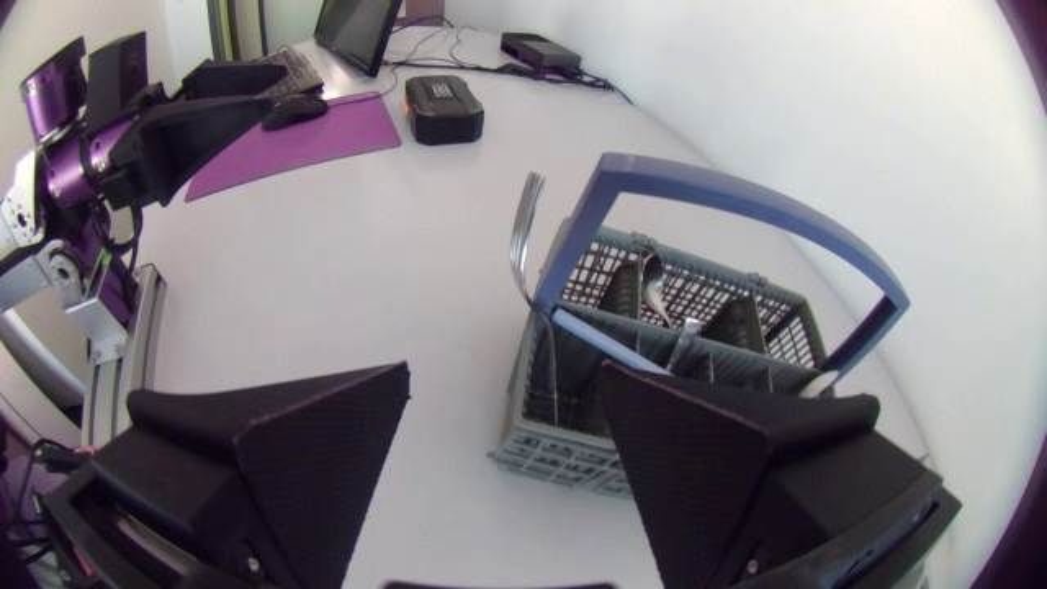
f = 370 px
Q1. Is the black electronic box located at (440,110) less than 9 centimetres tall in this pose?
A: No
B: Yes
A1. B

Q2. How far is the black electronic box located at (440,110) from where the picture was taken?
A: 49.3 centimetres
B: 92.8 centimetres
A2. A

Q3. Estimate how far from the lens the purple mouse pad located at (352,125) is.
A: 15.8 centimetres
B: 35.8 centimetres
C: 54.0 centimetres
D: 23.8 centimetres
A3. C

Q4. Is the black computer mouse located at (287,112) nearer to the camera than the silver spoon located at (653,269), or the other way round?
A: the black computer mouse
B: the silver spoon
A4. B

